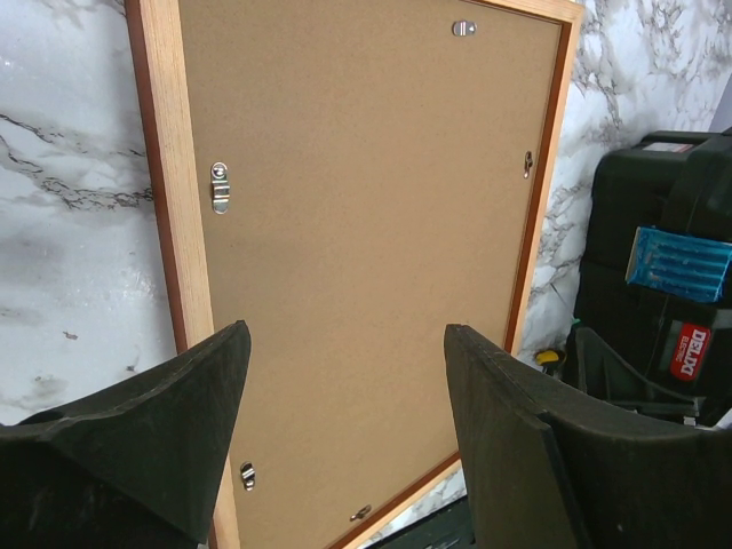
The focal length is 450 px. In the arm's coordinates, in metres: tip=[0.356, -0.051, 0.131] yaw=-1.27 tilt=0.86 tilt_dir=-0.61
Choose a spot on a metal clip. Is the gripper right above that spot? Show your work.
Metal clip: at (220, 172)
Going straight down, the gripper lands at: (213, 259)
Gap right in the image ≈ 0.009 m
Gap up in the image ≈ 0.041 m
Image right, in the arm's axes = (cos(yaw), sin(yaw)) = (cos(-1.27), sin(-1.27)) = (0.296, -0.955)
Image up, in the arm's axes = (-sin(yaw), cos(yaw)) = (0.955, 0.296)
Move = gap right × image right + gap up × image up = 0.009 × (0.296, -0.955) + 0.041 × (0.955, 0.296) = (0.042, 0.004) m
New position = tip + move = (0.356, -0.051) + (0.042, 0.004) = (0.398, -0.047) m
Length of the move = √(0.042² + 0.004²) = 0.042 m
Lined up (within 0.02 m)? 0.042 ≥ 0.02, so no
